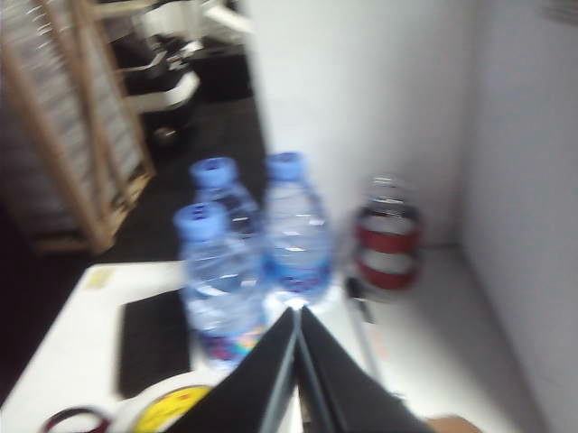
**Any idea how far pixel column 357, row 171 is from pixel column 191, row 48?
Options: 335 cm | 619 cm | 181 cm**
335 cm

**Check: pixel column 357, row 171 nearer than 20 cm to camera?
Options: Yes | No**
No

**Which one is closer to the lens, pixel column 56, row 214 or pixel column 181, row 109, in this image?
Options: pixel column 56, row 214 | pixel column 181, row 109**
pixel column 56, row 214

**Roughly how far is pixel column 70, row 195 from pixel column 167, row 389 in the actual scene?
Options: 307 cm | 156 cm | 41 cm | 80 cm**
156 cm

